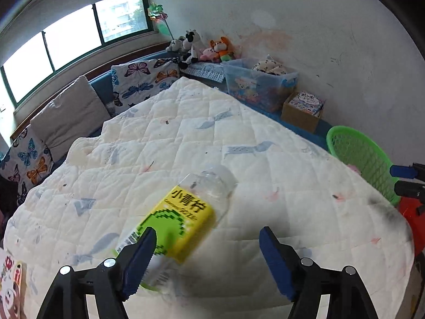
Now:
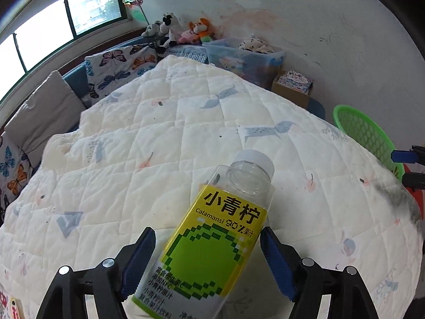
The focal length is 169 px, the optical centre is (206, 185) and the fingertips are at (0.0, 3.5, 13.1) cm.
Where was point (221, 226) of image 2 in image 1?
[177, 211]
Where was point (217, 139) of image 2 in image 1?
[202, 155]
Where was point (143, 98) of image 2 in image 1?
[154, 116]
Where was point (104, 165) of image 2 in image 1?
[116, 167]
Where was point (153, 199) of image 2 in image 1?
[147, 195]
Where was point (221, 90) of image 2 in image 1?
[218, 113]
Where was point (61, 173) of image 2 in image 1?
[83, 169]
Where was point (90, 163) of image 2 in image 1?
[106, 164]
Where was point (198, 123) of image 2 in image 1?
[191, 141]
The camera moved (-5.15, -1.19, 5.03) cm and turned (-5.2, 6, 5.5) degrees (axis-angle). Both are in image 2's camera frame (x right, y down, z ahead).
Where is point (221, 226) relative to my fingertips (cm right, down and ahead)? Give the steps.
Match in image 1: (177, 211)
Lens distortion: small
Corrected for the turn = (177, 211) rotated by (5.2, -6, -5.5) degrees = (161, 199)
Parallax in x = 161 - 221 = -60 px
Pixels from centre = 161 - 206 = -45 px
Depth = (focal length * move right - pixels from centre * move ahead) / parallax = (169 * (-5.15) - (-45) * 5.03) / (-60) = (-870.35 - (-226.35)) / (-60) = -644 / (-60) = 10.7 cm
Right of the camera = (x - centre x) * depth / focal length = (221 - 206) * 10.7 / 169 = 0.9 cm
Down from the camera = (y - centre y) * depth / focal length = (226 - 185) * 10.7 / 169 = 2.6 cm
From the fingertips = (right, down, depth) - fingertips = (0.9, 2.6, 10.7) - (0.0, 3.5, 13.1) = (0.9, -0.9, -2.4) cm
Would the fingertips close on that exact spot? maybe
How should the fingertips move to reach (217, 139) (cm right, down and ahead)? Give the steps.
Match in image 1: (202, 155)
Lens distortion: small
Corrected for the turn = (202, 155) rotated by (5.2, -6, -5.5) degrees = (180, 140)
Parallax in x = 180 - 217 = -37 px
Pixels from centre = 180 - 206 = -26 px
Depth = (focal length * move right - pixels from centre * move ahead) / parallax = (169 * (-5.15) - (-26) * 5.03) / (-37) = (-870.35 - (-130.78)) / (-37) = -739.57 / (-37) = 20.0 cm
Right of the camera: about 1.3 cm
Down from the camera: about -5.6 cm
From the fingertips = (right, down, depth) - fingertips = (1.3, -5.6, 20.0) - (0.0, 3.5, 13.1) = (1.3, -9.1, 6.9) cm
Would the fingertips close on that exact spot? no
